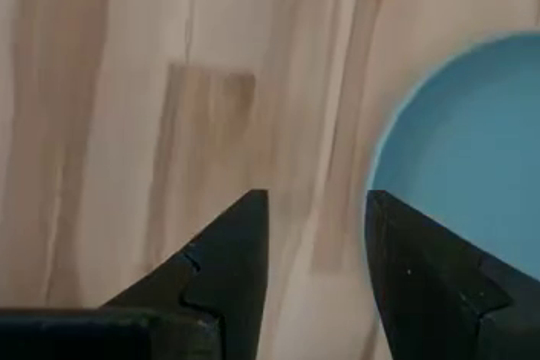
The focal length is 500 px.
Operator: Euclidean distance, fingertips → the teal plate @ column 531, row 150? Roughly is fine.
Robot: about 21 cm
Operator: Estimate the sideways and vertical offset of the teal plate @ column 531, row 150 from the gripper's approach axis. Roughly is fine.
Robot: 13 cm to the right, 5 cm down
